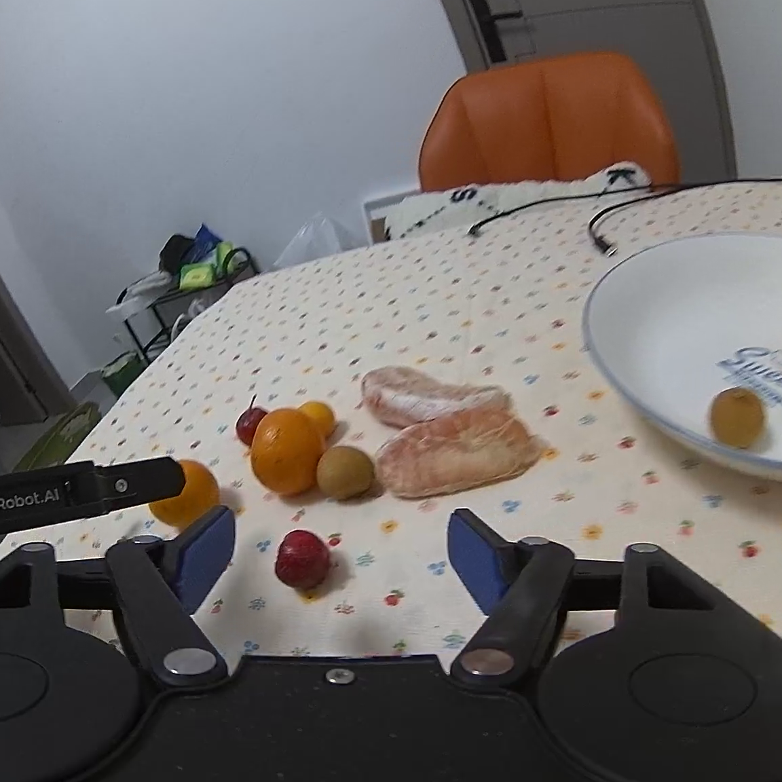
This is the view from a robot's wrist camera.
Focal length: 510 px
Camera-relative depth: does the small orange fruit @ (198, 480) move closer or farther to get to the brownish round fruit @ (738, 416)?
closer
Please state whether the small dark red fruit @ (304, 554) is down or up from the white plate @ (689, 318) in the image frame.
down
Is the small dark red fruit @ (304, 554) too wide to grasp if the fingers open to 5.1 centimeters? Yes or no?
no
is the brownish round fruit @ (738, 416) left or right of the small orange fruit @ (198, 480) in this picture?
right
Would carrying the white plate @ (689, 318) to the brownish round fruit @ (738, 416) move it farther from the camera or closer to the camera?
closer
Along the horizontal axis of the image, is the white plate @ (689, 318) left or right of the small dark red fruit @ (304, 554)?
right
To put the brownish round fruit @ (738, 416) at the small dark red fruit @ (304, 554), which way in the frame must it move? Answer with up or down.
down
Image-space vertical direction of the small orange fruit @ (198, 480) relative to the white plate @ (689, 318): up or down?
down
